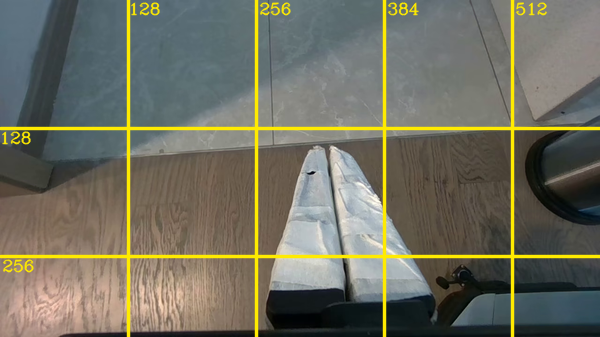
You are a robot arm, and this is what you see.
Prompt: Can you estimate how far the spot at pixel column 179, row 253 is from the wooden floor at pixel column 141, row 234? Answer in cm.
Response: approximately 10.5 cm

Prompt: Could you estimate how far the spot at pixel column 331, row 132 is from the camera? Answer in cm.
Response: approximately 77.8 cm

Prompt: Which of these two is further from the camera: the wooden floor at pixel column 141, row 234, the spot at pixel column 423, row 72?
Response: the spot at pixel column 423, row 72

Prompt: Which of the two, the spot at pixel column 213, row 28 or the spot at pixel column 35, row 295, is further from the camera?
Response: the spot at pixel column 213, row 28

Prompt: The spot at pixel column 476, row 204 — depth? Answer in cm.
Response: approximately 70.6 cm

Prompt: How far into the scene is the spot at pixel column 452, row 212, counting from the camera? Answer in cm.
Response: approximately 70.3 cm

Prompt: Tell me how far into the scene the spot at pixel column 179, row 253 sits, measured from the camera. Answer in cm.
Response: approximately 69.0 cm

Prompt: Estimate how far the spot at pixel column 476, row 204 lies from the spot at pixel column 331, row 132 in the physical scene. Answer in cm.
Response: approximately 38.4 cm

